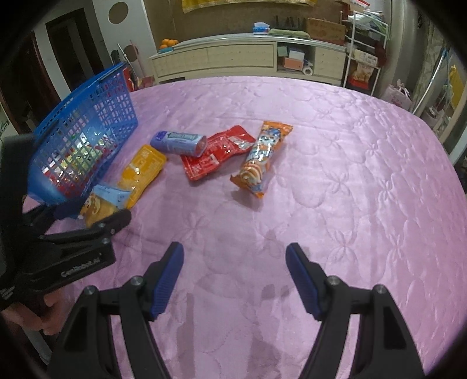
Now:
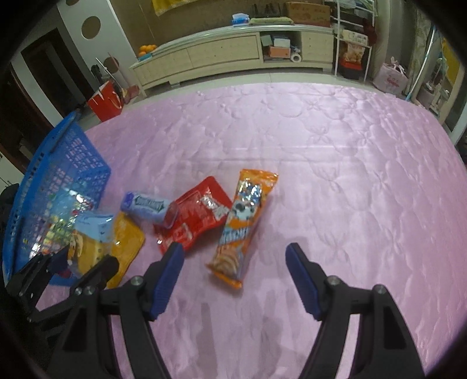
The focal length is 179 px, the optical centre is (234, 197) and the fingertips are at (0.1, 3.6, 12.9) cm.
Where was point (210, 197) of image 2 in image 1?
[237, 138]
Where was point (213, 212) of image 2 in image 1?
[239, 146]
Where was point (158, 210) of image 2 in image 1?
[191, 140]
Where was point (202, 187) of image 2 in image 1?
[230, 132]
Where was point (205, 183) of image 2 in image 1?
[232, 129]
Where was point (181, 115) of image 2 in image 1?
[209, 90]
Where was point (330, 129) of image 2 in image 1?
[332, 112]
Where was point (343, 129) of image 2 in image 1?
[343, 114]
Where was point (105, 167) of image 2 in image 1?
[133, 121]
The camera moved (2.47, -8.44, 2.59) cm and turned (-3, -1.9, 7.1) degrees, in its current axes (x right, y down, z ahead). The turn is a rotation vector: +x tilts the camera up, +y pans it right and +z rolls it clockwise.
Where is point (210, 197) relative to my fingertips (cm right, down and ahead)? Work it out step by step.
Match in image 1: (237, 138)
Lens distortion: small
Without the rotation = (237, 138) rotated by (3, 1.9, -7.1) degrees = (235, 127)
Parallax in y = 127 - 197 = -70 px
Pixels from centre = 127 - 197 = -70 px
Depth = (focal length × move down - pixels from centre × move ahead) / parallax = (179 × (-8.44) - (-70) × 2.59) / (-70) = (-1510.76 - (-181.3)) / (-70) = -1329.46 / (-70) = 19.0 cm
Right of the camera = (x - centre x) × depth / focal length = (210 - 234) × 19.0 / 179 = -2.5 cm
Down from the camera = (y - centre y) × depth / focal length = (197 - 197) × 19.0 / 179 = 0.0 cm
From the fingertips = (right, down, depth) - fingertips = (-2.5, 0.0, 19.0) - (0.1, 3.6, 12.9) = (-2.6, -3.6, 6.1) cm
Between the fingers? no
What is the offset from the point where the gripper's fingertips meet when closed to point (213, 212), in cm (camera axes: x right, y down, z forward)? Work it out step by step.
Match in image 1: (239, 146)
Lens distortion: small
Without the rotation = (239, 146) rotated by (3, 1.9, -7.1) degrees = (238, 135)
Parallax in y = 135 - 212 = -77 px
Pixels from centre = 135 - 197 = -62 px
Depth = (focal length × move down - pixels from centre × move ahead) / parallax = (179 × (-8.44) - (-62) × 2.59) / (-77) = (-1510.76 - (-160.58)) / (-77) = -1350.18 / (-77) = 17.5 cm
Right of the camera = (x - centre x) × depth / focal length = (213 - 234) × 17.5 / 179 = -2.1 cm
Down from the camera = (y - centre y) × depth / focal length = (212 - 197) × 17.5 / 179 = 1.5 cm
From the fingertips = (right, down, depth) - fingertips = (-2.1, 1.5, 17.5) - (0.1, 3.6, 12.9) = (-2.2, -2.1, 4.6) cm
Between the fingers? no
